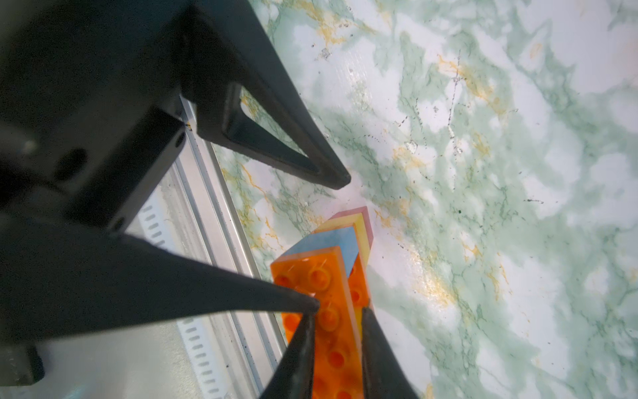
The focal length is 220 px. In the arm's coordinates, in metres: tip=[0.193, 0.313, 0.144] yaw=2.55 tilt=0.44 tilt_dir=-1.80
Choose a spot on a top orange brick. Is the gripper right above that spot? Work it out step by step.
Top orange brick: pixel (317, 273)
Going straight down, the gripper lands at: (343, 324)
Error right in the image ≈ -0.010 m
Error up in the image ≈ 0.021 m
Image right, in the arm's axes = (cos(yaw), sin(yaw)) = (cos(2.55), sin(2.55)) = (-0.830, 0.558)
Image up, in the arm's axes = (-sin(yaw), cos(yaw)) = (-0.558, -0.830)
Move = error right · image right + error up · image up = -0.010 · (-0.830, 0.558) + 0.021 · (-0.558, -0.830) = (-0.003, -0.023) m
Goal = tip + move = (0.193, 0.313) + (-0.003, -0.023) = (0.190, 0.290) m
Distance to move = √((-0.003)² + (-0.023)²) = 0.023 m
Lined up (within 0.02 m)? 0.023 ≥ 0.02, so no
